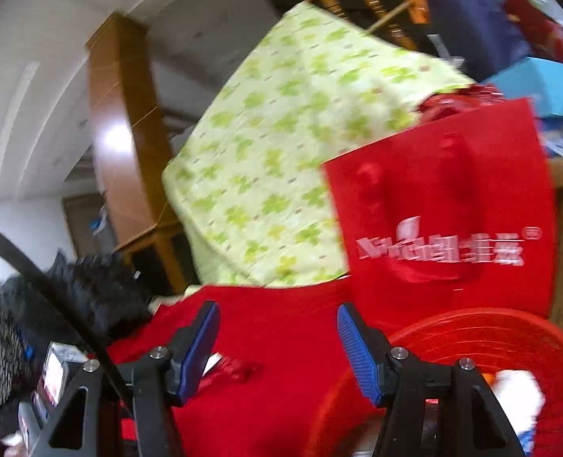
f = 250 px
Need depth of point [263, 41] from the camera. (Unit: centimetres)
The camera is 106.2 cm from point [263, 41].
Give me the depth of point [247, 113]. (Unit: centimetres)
Estimated at 113.8 cm.
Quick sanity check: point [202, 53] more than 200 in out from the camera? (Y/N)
N
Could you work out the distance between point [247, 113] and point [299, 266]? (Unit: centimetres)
Around 80.2 cm.
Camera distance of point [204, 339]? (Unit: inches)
About 3.6 in from the camera.
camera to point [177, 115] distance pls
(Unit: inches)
Point [177, 115] sits about 132.6 in away.
